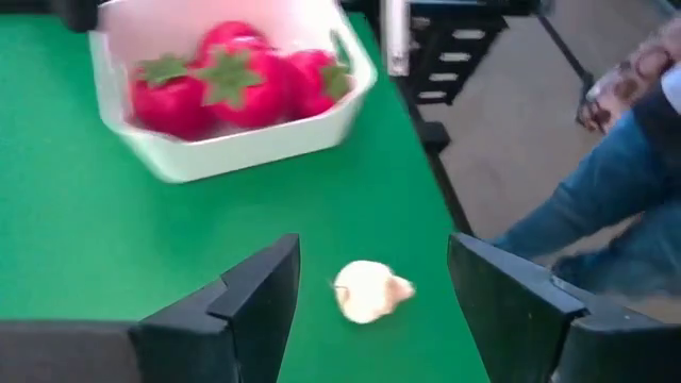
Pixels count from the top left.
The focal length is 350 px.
(1) If I drag the small white garlic-like bulb located at 369,288 straight away from the red tomato located at 228,31, which way does it move in the image, right or left?
(1) right
(2) left
Solution: (1) right
(2) In a frame centered on the small white garlic-like bulb located at 369,288 with image x pointing right, is the x coordinate of the red tomato located at 228,31 positive or negative?
(1) negative
(2) positive
Solution: (1) negative
